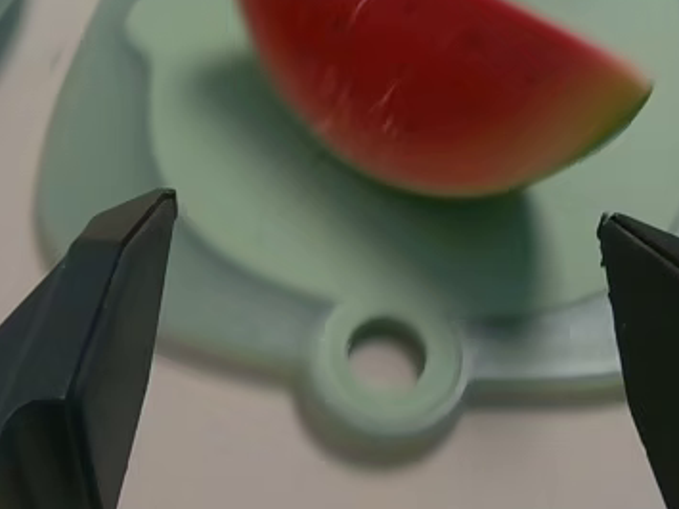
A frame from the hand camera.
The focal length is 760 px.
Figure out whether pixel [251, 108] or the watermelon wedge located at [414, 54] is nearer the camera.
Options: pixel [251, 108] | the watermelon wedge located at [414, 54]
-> the watermelon wedge located at [414, 54]
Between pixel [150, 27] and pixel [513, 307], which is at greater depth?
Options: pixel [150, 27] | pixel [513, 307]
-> pixel [150, 27]
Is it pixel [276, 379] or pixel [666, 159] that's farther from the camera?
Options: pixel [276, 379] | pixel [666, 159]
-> pixel [666, 159]
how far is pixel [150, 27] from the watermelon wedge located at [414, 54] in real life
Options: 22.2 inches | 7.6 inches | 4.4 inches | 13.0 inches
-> 4.4 inches
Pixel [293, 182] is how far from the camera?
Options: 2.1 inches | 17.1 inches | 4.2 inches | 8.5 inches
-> 8.5 inches
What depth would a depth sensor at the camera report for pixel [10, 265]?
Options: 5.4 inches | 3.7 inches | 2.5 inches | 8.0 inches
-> 8.0 inches
